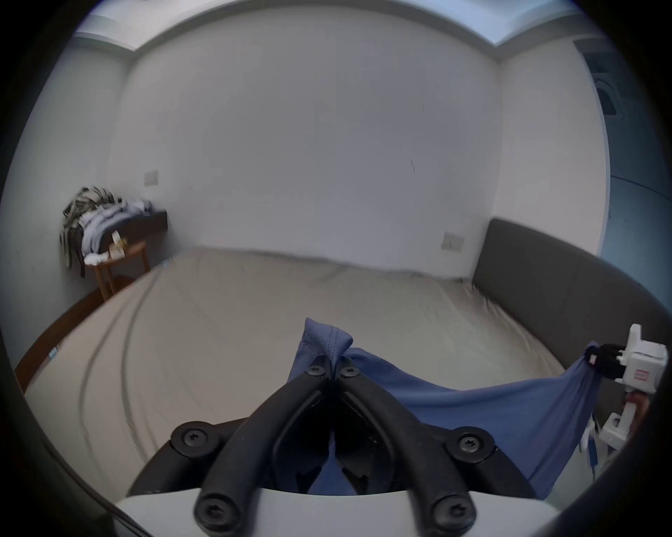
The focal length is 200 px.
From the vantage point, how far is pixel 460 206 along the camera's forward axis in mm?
1076

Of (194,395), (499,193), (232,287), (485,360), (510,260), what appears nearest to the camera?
(194,395)

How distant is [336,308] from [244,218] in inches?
31.35

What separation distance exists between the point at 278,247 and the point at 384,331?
0.807 m

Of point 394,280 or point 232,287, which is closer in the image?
point 232,287

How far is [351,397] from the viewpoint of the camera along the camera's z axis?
0.235 ft

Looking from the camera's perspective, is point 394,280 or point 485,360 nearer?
point 485,360

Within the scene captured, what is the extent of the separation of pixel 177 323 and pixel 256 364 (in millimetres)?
328

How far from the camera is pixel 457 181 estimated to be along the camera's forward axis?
1.018 meters

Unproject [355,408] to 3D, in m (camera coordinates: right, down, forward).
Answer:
(0.008, 0.057, 0.068)

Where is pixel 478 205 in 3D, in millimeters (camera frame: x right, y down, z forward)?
(949, -430, 1068)

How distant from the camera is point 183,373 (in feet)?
1.189

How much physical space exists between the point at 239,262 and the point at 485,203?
5.256 ft

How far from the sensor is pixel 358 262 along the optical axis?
3.988 feet

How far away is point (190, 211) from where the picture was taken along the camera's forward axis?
3.478 ft

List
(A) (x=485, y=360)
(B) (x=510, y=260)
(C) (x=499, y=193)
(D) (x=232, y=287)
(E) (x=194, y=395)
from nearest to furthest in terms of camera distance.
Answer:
(E) (x=194, y=395), (A) (x=485, y=360), (D) (x=232, y=287), (B) (x=510, y=260), (C) (x=499, y=193)

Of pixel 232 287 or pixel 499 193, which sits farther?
pixel 499 193

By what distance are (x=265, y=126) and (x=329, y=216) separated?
2.177 ft

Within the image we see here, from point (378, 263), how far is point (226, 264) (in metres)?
0.885

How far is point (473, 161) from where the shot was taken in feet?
3.145

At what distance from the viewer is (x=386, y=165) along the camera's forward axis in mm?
997

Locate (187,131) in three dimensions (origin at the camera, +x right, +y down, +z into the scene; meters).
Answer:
(-0.968, -0.898, 0.845)

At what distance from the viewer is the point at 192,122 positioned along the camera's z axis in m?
0.823
